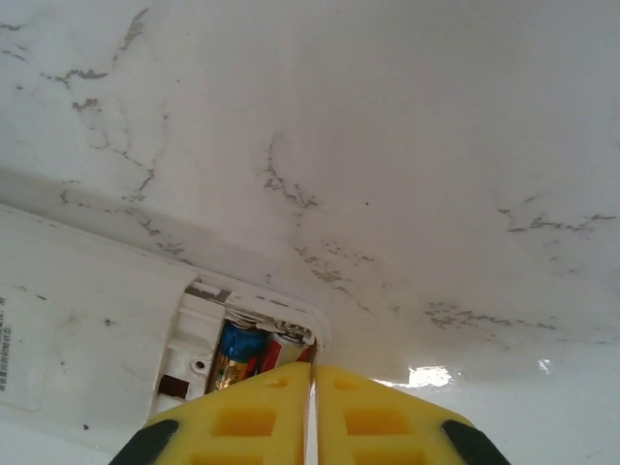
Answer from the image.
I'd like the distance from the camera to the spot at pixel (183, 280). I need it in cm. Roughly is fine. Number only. 9
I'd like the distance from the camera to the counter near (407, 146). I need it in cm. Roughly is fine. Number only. 9
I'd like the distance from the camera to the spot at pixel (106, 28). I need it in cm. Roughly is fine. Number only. 9
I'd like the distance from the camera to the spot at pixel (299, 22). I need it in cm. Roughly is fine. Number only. 8
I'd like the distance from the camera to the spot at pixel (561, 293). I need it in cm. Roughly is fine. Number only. 9
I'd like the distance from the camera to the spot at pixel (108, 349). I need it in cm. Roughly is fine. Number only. 9
